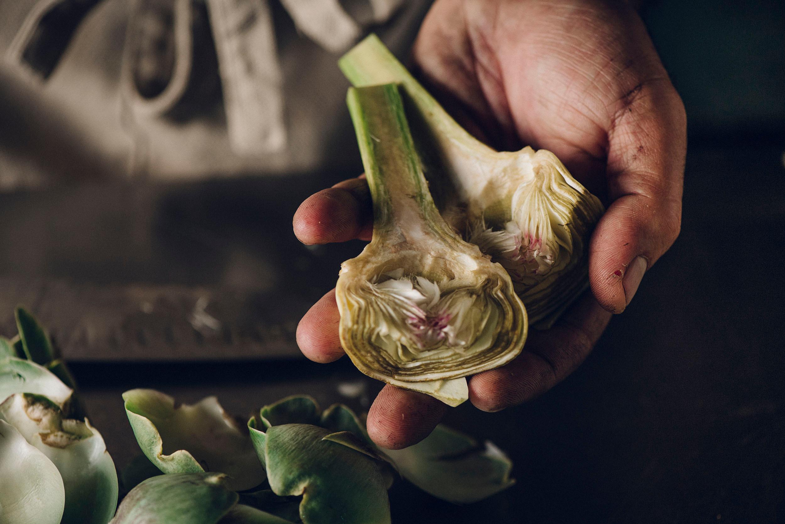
Query: How wide is the halved artichoke at pixel x=418, y=273 from the gripper's point of view, in cm? Digits only.
Result: 5.1
Query: Looking at the artichoke outer leaf at pixel x=192, y=438, how wide is it, in cm? Digits only.
Result: 2.8
Query: Compute the real length of the halved artichoke at pixel x=418, y=273. In cm, please. Digits only.
Result: 11.0
Query: Depth of the halved artichoke at pixel x=418, y=273 from the viewer, in cm? Digits only.
Result: 29.1
